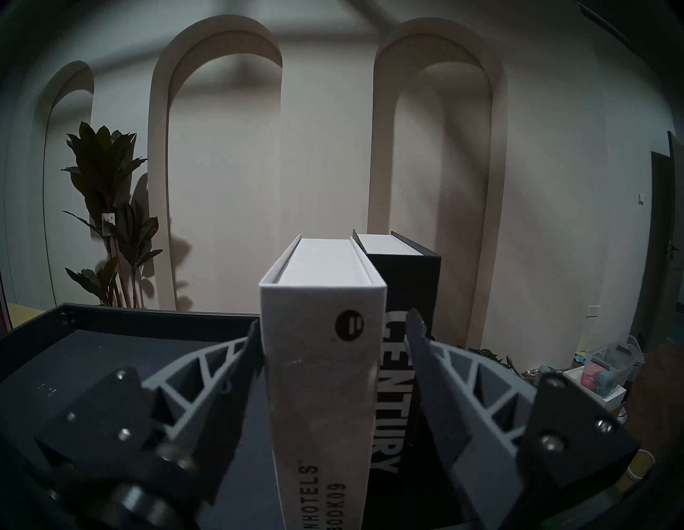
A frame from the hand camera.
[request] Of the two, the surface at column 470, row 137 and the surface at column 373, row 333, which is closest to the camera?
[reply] the surface at column 373, row 333
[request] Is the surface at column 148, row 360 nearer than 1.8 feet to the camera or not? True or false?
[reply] true
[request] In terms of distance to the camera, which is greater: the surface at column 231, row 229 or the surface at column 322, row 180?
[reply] the surface at column 231, row 229
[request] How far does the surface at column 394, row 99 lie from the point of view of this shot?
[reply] about 4.9 feet
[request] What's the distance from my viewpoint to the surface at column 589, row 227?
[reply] about 4.7 feet
